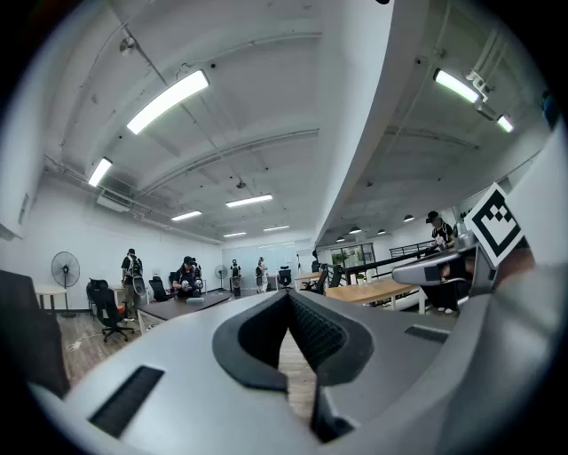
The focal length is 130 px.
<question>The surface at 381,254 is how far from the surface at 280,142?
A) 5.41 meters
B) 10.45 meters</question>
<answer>A) 5.41 meters</answer>
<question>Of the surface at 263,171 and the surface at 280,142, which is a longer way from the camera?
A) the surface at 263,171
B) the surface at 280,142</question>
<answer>A) the surface at 263,171</answer>
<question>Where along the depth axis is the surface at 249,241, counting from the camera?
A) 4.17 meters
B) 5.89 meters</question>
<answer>B) 5.89 meters</answer>
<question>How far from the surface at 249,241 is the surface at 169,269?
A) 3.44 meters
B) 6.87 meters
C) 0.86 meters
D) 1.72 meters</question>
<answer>A) 3.44 meters</answer>
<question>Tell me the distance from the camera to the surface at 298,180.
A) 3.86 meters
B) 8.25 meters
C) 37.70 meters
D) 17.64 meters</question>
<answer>A) 3.86 meters</answer>
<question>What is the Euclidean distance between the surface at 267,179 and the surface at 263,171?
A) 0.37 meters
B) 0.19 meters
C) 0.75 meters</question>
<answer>A) 0.37 meters</answer>
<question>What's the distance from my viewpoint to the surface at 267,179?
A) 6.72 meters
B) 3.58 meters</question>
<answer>B) 3.58 meters</answer>
